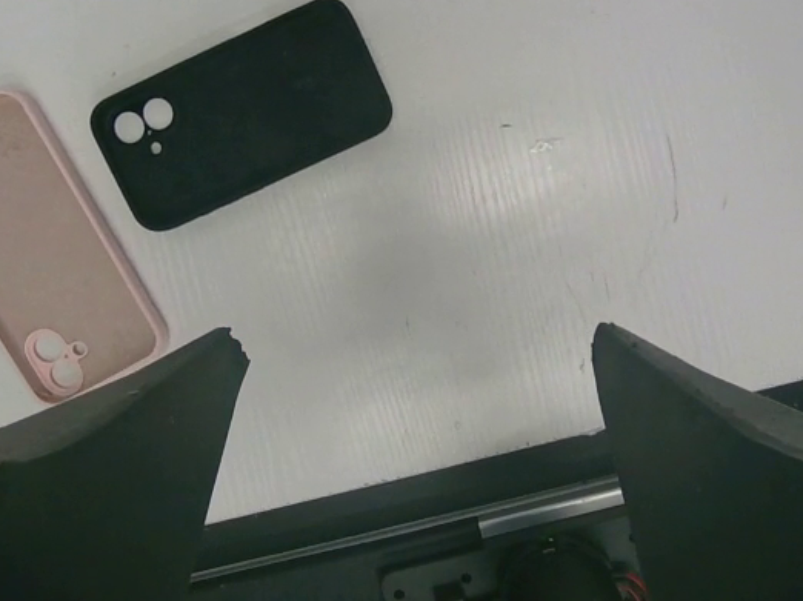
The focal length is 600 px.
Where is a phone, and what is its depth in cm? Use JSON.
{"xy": [286, 94], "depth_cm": 31.8}
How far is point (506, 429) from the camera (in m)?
0.344
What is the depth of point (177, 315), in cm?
33.5
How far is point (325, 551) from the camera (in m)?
0.352
